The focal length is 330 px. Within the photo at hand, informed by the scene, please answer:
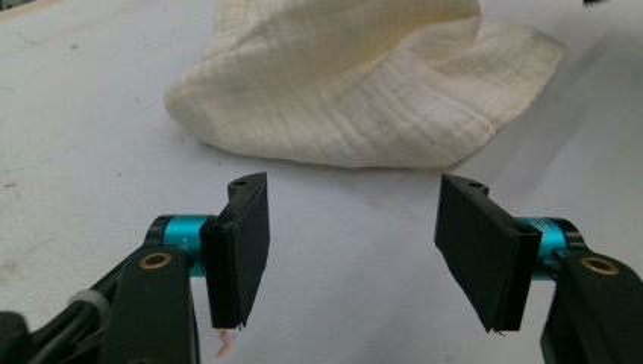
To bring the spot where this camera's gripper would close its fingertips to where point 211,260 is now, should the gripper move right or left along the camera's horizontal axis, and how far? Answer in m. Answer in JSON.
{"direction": "left", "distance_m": 0.034}

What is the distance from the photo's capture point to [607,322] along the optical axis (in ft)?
0.171

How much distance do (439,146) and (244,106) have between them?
10.8cm

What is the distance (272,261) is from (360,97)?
0.098m

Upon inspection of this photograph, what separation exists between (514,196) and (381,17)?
119 mm

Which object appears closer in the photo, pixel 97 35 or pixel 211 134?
pixel 211 134

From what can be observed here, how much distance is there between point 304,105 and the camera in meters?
0.186

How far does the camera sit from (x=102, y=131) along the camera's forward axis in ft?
0.671

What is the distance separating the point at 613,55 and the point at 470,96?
0.168 metres

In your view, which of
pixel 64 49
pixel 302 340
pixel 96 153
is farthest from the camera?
pixel 64 49

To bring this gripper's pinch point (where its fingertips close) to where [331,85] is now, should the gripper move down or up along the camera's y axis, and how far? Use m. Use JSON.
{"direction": "up", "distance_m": 0.062}

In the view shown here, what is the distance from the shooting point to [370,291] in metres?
0.142

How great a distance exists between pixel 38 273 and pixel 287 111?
0.141 metres

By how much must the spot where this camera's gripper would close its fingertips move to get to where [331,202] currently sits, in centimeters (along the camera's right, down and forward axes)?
(-0.5, 0.3, 5.7)

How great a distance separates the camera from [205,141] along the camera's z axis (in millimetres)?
192

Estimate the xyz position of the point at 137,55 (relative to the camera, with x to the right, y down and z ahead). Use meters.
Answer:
(-0.145, -0.100, 0.257)

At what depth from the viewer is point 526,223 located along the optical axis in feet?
0.250

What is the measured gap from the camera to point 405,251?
0.505ft

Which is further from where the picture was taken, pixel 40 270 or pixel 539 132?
pixel 539 132

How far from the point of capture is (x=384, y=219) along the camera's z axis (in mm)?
164

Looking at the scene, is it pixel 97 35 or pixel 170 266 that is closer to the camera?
pixel 170 266

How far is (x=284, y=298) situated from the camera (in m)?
0.141

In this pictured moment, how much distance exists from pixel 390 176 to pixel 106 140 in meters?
0.171

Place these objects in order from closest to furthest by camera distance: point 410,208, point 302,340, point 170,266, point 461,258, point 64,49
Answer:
point 170,266
point 461,258
point 302,340
point 410,208
point 64,49

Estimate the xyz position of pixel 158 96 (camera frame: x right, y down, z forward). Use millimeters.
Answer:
(-112, -59, 225)

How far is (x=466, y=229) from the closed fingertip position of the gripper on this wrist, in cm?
3.9

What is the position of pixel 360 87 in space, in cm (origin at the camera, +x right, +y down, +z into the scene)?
(2.1, -5.2, 18.1)
